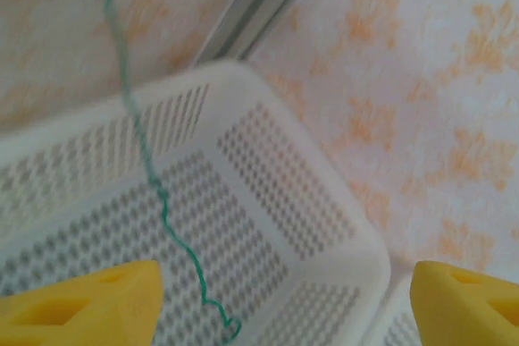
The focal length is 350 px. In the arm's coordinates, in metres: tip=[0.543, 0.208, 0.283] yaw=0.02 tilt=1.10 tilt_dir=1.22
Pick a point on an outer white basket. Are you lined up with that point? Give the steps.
Outer white basket: pixel (292, 256)
Where the gripper would land, going straight down: (101, 327)
Offset right in the image ~ 0.178 m
Offset up in the image ~ 0.076 m
Image right, in the arm's axes = (cos(yaw), sin(yaw)) = (cos(0.02), sin(0.02)) = (1.000, 0.020)
Image up, in the arm's axes = (-sin(yaw), cos(yaw)) = (-0.020, 1.000)
Move = offset right * image right + offset up * image up = 0.178 * (1.000, 0.020) + 0.076 * (-0.020, 1.000) = (0.176, 0.080) m
Goal = tip + move = (0.543, 0.208) + (0.176, 0.080) = (0.719, 0.288) m
Distance to move = sqrt(0.176**2 + 0.080**2) = 0.193 m
Lined up (within 0.02 m)? 0.193 >= 0.02, so no
